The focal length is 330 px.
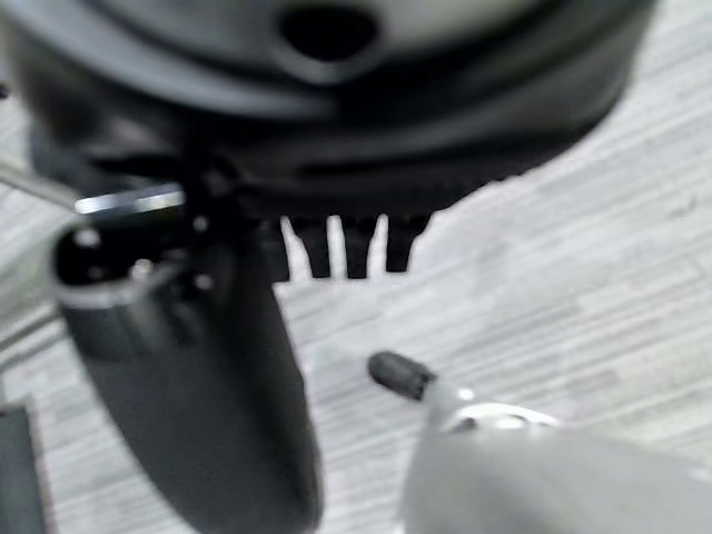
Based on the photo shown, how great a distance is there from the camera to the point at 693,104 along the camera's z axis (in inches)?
22.56

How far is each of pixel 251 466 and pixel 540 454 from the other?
87mm

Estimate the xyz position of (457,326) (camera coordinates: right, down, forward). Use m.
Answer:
(0.186, 0.087, 0.607)

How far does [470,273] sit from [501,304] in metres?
0.076

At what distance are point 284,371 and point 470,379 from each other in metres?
0.588

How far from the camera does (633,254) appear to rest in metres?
0.562

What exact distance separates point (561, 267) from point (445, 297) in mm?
201

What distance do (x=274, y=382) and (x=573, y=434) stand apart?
0.110m

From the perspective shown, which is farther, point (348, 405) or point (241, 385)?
point (348, 405)

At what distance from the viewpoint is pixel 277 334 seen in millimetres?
70

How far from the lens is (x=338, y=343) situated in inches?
25.68

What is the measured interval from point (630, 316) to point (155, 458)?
696mm

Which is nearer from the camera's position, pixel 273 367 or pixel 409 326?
pixel 273 367

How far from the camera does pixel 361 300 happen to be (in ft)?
2.136

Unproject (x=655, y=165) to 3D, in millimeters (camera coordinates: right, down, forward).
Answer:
(516, -194, 573)

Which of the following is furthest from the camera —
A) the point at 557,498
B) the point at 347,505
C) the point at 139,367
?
the point at 347,505

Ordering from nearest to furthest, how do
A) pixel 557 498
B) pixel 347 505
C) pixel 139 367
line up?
1. pixel 139 367
2. pixel 557 498
3. pixel 347 505

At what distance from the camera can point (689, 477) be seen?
134 millimetres

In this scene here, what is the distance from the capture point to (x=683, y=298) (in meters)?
0.539

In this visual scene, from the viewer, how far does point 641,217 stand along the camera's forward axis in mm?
567

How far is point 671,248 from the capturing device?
0.551m

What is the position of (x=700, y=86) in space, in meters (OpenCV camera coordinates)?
(0.608, -0.339, 0.575)
